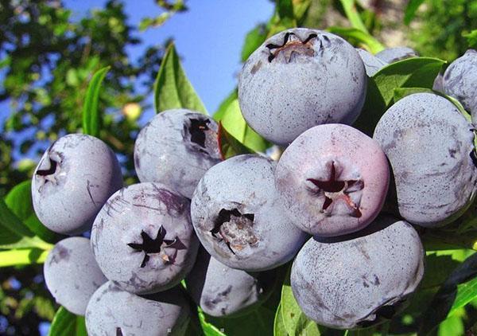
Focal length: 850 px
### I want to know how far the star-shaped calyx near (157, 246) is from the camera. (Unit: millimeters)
Roughly 113 mm

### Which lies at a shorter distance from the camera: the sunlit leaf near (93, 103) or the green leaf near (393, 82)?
The green leaf

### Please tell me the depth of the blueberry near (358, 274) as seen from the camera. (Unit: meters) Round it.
Roughly 0.10 m

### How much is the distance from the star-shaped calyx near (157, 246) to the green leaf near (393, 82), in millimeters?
Roughly 38 mm

